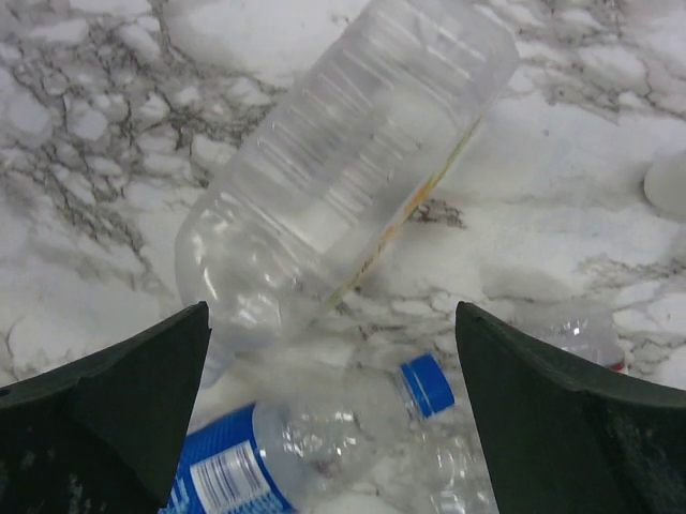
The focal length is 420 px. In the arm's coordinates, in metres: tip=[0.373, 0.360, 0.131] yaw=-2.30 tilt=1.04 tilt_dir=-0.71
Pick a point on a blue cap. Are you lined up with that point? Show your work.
Blue cap: at (427, 382)
Going straight down, the gripper lands at: (344, 322)
Gap right in the picture: about 0.044 m
Gap up in the picture: about -0.032 m
Picture right, in the arm's axes = (cos(yaw), sin(yaw)) = (cos(-2.30), sin(-2.30)) = (-0.666, -0.746)
Picture up, in the arm's axes = (-sin(yaw), cos(yaw)) = (0.746, -0.666)
Move = gap right * picture right + gap up * picture up = 0.044 * (-0.666, -0.746) + (-0.032) * (0.746, -0.666) = (-0.053, -0.012) m
New position = tip + move = (0.373, 0.360) + (-0.053, -0.012) = (0.320, 0.348) m
Distance to move = sqrt((-0.053)^2 + (-0.012)^2) = 0.054 m
Lined up (within 0.02 m)? 0.054 >= 0.02, so no
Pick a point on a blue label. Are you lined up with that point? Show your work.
Blue label: at (222, 475)
Going straight down, the gripper lands at: (344, 322)
Gap right in the picture: about -0.057 m
Gap up in the picture: about -0.074 m
Picture right, in the arm's axes = (cos(yaw), sin(yaw)) = (cos(-2.30), sin(-2.30)) = (-0.666, -0.746)
Picture up, in the arm's axes = (-sin(yaw), cos(yaw)) = (0.746, -0.666)
Move = gap right * picture right + gap up * picture up = -0.057 * (-0.666, -0.746) + (-0.074) * (0.746, -0.666) = (-0.017, 0.092) m
New position = tip + move = (0.373, 0.360) + (-0.017, 0.092) = (0.356, 0.452) m
Distance to move = sqrt((-0.017)^2 + 0.092^2) = 0.094 m
Lined up (within 0.02 m)? 0.094 >= 0.02, so no
